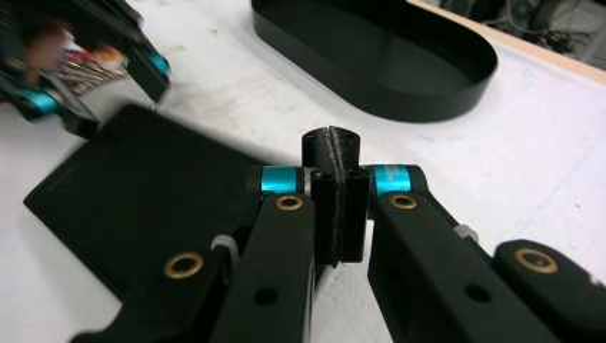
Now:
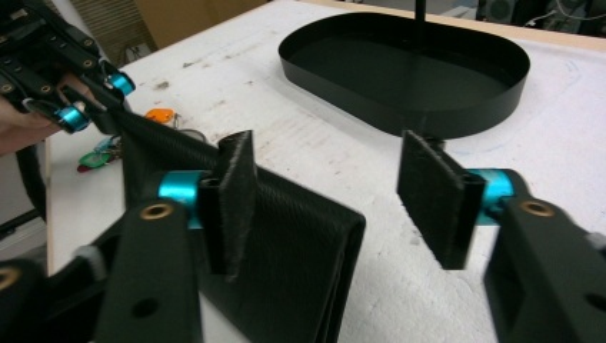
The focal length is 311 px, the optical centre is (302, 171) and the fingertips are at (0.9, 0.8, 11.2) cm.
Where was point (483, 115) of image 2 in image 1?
[450, 104]
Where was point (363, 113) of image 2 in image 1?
[335, 84]
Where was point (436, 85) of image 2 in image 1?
[408, 68]
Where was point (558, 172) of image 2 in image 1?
[507, 167]
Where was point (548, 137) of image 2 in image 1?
[502, 135]
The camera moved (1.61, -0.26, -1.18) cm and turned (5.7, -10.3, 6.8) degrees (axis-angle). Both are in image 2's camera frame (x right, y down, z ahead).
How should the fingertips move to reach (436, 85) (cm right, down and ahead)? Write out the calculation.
In image 1: (408, 68)
Lens distortion: small
Without the rotation = (408, 68) rotated by (-5.7, 10.3, -6.8) degrees = (458, 79)
Parallax in x = 458 − 436 = 22 px
Pixels from centre = 458 − 302 = 156 px
Depth = (focal length × move right − pixels from centre × move ahead) / parallax = (311 × 1.61 − 156 × (-1.18)) / 22 = (500.71 − (-184.08)) / 22 = 684.79 / 22 = 31.1 cm
Right of the camera ≈ 13.5 cm
Down from the camera ≈ -8.8 cm
From the fingertips = (right, down, depth) − fingertips = (13.5, -8.8, 31.1) − (0.9, 0.8, 11.2) = (12.6, -9.6, 19.9) cm
Between the fingers? no
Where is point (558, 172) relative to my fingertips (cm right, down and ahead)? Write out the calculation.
In image 1: (507, 167)
Lens distortion: small
Without the rotation = (507, 167) rotated by (-5.7, 10.3, -6.8) degrees = (599, 168)
Parallax in x = 599 − 558 = 41 px
Pixels from centre = 599 − 302 = 297 px
Depth = (focal length × move right − pixels from centre × move ahead) / parallax = (311 × 1.61 − 297 × (-1.18)) / 41 = (500.71 − (-350.46)) / 41 = 851.17 / 41 = 20.8 cm
Right of the camera ≈ 17.3 cm
Down from the camera ≈ 0.0 cm
From the fingertips = (right, down, depth) − fingertips = (17.3, 0.0, 20.8) − (0.9, 0.8, 11.2) = (16.4, -0.8, 9.6) cm
Between the fingers? no
